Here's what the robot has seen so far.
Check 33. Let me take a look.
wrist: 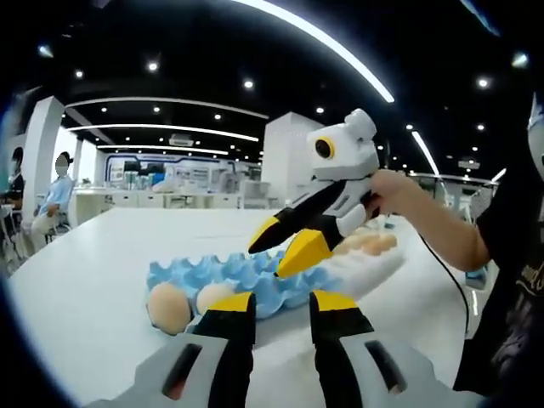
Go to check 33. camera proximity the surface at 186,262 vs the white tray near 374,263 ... surface at 186,262
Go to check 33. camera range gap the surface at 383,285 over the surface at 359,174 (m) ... 0.07
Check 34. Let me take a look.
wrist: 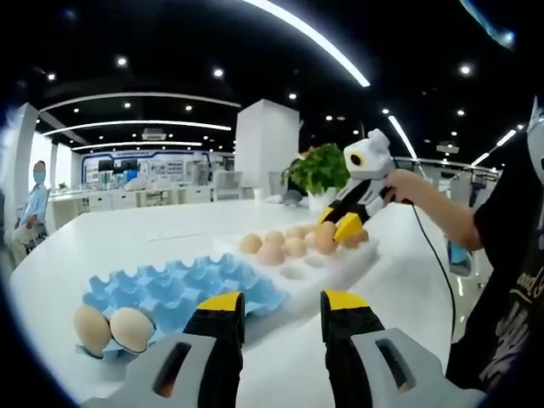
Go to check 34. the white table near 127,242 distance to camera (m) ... 0.34
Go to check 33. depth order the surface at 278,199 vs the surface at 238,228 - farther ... surface at 278,199
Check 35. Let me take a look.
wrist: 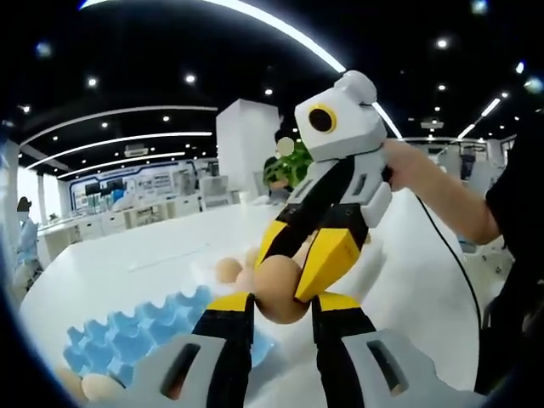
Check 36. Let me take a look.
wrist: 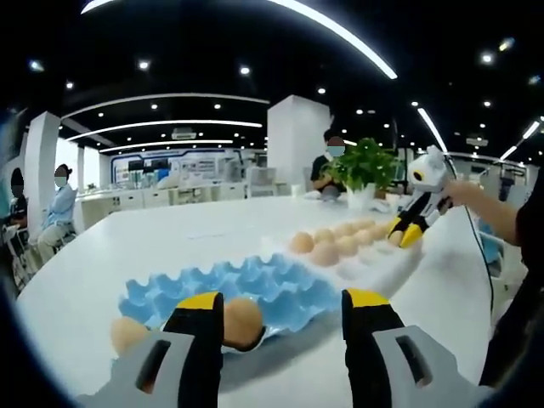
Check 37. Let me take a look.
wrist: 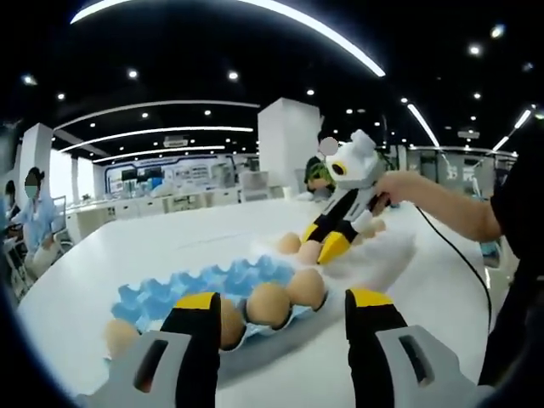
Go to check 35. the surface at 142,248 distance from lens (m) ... 0.44
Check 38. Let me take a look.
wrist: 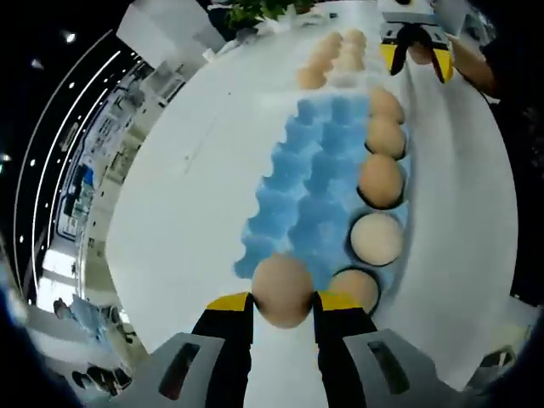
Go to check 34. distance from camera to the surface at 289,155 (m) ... 3.87
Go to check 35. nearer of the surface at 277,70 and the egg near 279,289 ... egg near 279,289
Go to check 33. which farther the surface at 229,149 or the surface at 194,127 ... surface at 229,149
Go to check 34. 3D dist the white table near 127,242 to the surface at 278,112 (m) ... 3.92
